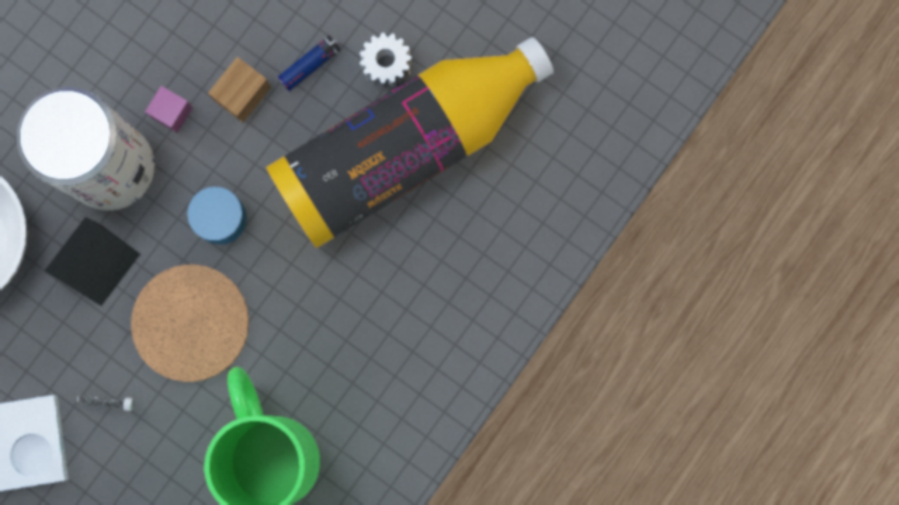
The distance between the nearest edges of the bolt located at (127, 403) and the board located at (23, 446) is 1.6 centimeters.
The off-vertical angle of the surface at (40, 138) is 90°.
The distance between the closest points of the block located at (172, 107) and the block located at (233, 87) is 1.6 centimeters.
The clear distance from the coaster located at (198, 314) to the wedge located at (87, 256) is 1.8 centimeters.
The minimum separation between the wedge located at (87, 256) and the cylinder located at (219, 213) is 4.5 centimeters.
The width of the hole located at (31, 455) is 3.1 centimeters.
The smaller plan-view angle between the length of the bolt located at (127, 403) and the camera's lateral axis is 5°.
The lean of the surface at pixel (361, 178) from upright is 65°.
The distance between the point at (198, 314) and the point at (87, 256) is 8.9 centimeters.
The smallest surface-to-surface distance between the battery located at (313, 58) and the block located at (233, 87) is 0.7 centimeters.
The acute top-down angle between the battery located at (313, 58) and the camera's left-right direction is 40°.
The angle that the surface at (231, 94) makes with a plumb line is 90°.
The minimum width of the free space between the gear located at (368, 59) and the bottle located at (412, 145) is 1.1 centimeters.
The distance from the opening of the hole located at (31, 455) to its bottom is 0.7 centimeters.
